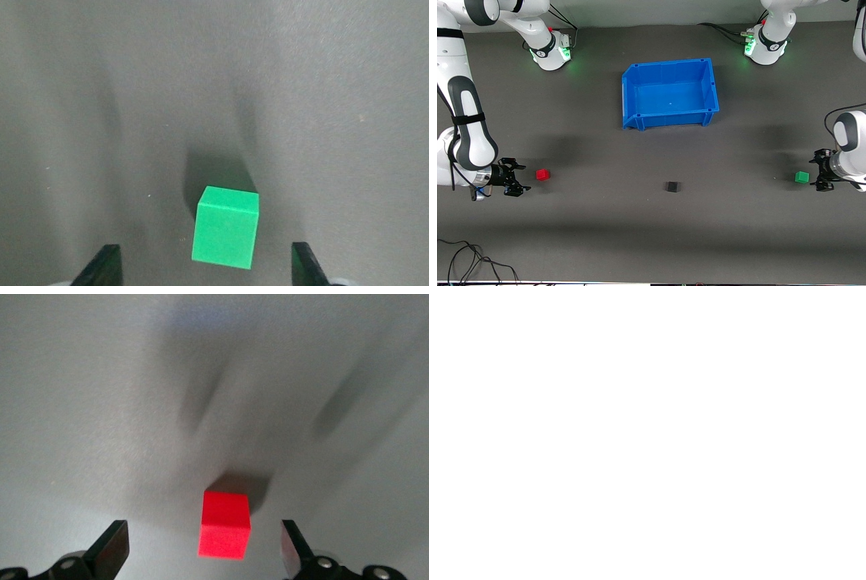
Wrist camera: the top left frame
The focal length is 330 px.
In the real world, how wide is the green cube at [225, 227]?
1. 6 cm
2. 10 cm
3. 16 cm
4. 3 cm
4
Can you tell how far the green cube at [225, 227] is from the camera?
1. 30 cm
2. 19 cm
2
